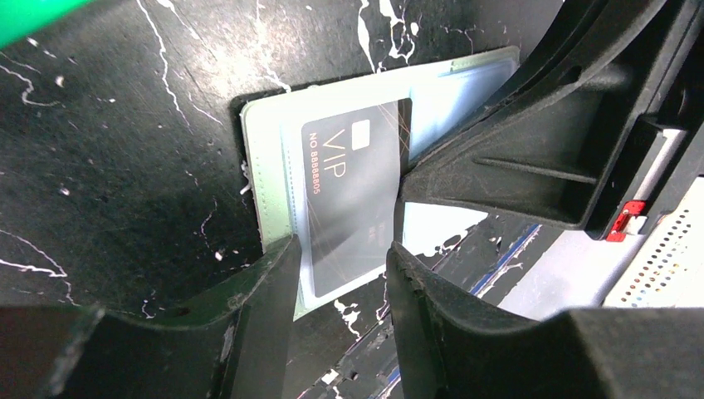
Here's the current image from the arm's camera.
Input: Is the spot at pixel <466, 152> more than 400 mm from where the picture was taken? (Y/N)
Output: N
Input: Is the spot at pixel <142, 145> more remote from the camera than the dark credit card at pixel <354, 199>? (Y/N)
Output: N
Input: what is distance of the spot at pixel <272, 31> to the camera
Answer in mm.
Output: 114
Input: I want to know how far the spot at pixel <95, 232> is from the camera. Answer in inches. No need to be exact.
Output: 4
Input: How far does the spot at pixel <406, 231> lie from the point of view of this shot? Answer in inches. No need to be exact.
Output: 8
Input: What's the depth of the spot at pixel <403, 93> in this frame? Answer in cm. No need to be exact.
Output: 16
